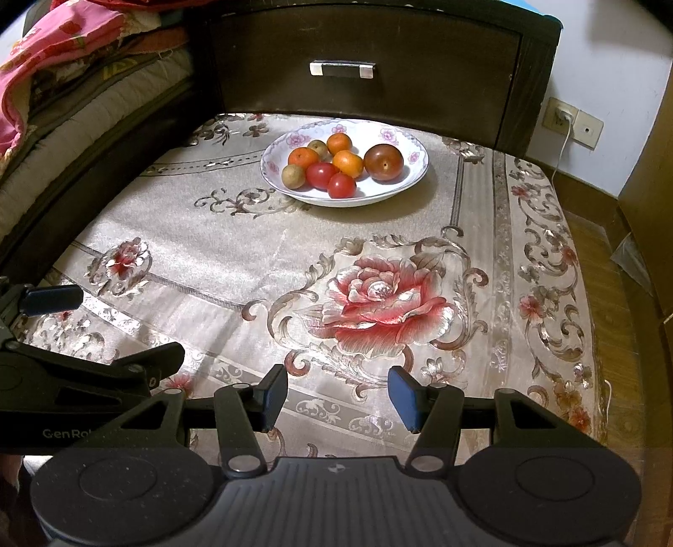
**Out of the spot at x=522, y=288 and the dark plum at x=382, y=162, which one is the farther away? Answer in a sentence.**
The dark plum at x=382, y=162 lies farther out.

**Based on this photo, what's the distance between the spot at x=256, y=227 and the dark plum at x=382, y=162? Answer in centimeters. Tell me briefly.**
Around 14.1 centimetres.

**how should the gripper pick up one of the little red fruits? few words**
Gently, with a light squeeze

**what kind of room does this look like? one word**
Bedroom

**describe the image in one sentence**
A robot gripper faces a cloth-covered surface with a floral pattern, where a white plate holds small red, orange and brownish round fruits, with a dark drawer behind it.

